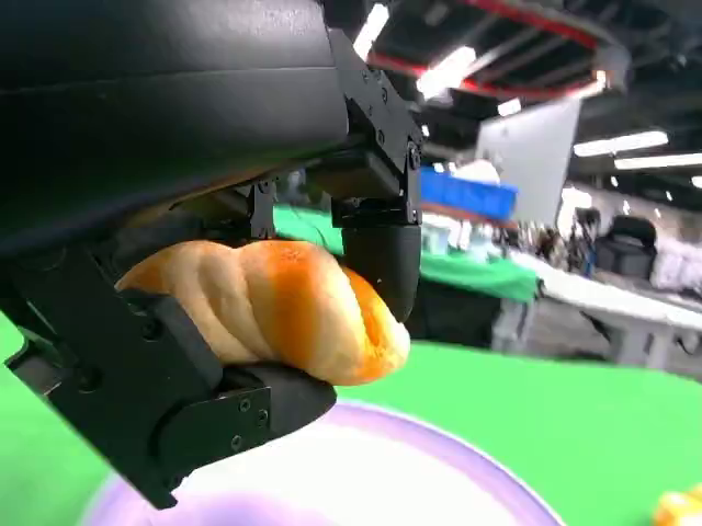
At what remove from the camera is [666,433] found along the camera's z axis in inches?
15.96

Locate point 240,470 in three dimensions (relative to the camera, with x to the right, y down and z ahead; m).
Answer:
(-0.058, 0.103, 0.214)

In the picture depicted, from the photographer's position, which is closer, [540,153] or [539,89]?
[540,153]

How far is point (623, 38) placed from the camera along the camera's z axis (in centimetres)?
364.0

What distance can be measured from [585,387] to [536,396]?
0.106 m

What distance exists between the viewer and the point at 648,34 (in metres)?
3.550

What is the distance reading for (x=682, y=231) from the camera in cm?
472.4

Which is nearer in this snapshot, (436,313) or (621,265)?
(436,313)

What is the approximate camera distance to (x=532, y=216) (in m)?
1.265

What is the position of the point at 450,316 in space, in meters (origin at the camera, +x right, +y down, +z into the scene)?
(0.193, 0.107, 0.896)

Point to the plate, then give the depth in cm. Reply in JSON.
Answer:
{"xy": [362, 472], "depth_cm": 23.5}

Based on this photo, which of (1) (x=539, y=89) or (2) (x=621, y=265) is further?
(1) (x=539, y=89)

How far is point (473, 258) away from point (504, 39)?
4.149 meters

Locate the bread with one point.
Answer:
(275, 308)

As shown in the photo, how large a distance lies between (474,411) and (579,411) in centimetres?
12.7

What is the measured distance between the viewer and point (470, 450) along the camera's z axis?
0.240 metres

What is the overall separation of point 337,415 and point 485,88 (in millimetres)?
5657

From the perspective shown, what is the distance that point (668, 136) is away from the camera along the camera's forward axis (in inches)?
183.02

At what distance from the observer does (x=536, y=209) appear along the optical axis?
49.47 inches
